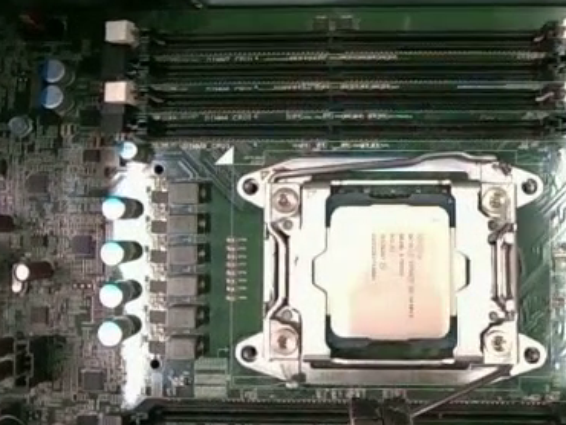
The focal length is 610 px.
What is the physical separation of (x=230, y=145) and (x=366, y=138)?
47 millimetres

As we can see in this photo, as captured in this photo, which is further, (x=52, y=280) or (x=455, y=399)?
(x=52, y=280)

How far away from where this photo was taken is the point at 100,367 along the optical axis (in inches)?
8.47

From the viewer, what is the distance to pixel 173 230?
8.09 inches

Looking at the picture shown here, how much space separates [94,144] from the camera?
216 mm

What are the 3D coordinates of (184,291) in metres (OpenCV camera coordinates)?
(-0.032, 0.026, 0.204)

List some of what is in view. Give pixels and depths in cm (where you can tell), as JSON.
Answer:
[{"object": "thin wire locking lever", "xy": [464, 387]}, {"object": "silvery cpu cover", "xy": [296, 268], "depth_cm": 20.1}]

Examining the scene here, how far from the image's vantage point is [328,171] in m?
0.20

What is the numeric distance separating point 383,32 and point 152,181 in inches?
3.70

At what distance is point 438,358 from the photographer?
0.641 feet

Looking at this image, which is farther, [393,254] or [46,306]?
[46,306]

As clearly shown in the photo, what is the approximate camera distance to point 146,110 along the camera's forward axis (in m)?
0.21

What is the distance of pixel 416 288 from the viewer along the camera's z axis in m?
0.19

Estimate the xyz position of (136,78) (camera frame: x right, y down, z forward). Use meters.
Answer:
(-0.048, -0.044, 0.203)

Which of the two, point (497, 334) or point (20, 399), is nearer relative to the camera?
point (497, 334)

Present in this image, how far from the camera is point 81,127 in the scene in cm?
21.8

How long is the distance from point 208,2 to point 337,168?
75 millimetres

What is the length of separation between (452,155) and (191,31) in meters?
0.10
